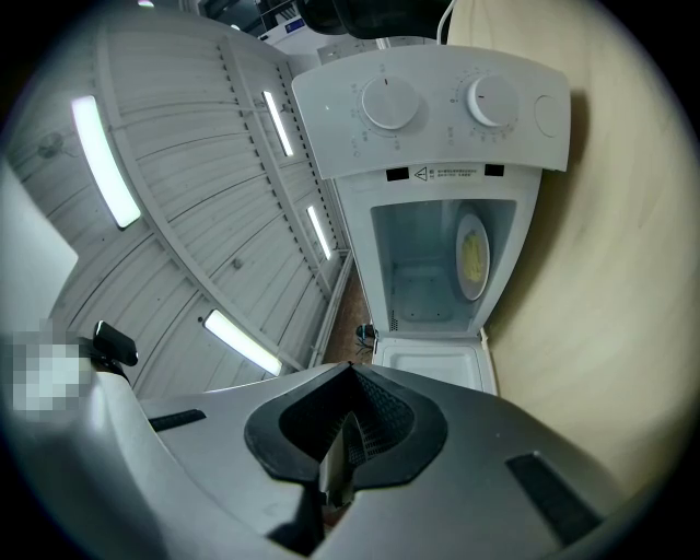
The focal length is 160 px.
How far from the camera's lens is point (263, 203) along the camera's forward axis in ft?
7.37

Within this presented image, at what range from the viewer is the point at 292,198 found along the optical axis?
289.0 cm

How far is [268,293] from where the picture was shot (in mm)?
2345

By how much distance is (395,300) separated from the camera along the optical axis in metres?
0.43

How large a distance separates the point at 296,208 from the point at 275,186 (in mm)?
660

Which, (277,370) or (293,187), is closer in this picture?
(277,370)

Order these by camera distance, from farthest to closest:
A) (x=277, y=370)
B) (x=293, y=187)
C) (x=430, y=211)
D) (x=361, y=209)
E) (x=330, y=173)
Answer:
(x=293, y=187)
(x=277, y=370)
(x=430, y=211)
(x=361, y=209)
(x=330, y=173)

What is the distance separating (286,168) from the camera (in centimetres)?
265.0

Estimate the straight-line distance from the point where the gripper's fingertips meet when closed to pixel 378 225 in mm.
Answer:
165

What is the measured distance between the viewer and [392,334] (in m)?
0.36

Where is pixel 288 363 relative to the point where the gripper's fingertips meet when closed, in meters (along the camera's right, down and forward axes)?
(-0.982, 1.247, 2.235)

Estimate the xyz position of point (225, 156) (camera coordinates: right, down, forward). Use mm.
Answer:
(-1627, -1607, 1533)

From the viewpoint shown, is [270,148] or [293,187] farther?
[293,187]

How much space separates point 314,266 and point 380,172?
3407 millimetres

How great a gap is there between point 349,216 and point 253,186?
2693 millimetres

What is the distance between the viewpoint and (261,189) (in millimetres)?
2200

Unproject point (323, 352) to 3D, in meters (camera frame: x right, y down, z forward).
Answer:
(-0.533, 1.363, 2.960)

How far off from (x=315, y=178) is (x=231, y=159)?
92.84 inches

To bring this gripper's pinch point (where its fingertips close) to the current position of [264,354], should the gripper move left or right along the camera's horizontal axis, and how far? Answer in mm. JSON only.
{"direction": "left", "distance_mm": 1007}

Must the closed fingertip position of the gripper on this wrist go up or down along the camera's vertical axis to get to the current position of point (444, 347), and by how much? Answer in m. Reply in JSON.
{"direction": "down", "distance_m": 0.090}

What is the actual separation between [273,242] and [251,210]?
2.014ft

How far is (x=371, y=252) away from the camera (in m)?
0.22

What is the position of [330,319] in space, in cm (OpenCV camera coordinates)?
(-43.6, 83.2, 343.5)

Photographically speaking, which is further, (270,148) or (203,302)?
(270,148)

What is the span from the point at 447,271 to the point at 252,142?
10.267 ft

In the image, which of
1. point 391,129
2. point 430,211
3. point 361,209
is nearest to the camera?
point 391,129

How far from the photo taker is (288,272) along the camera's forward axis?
279.5cm
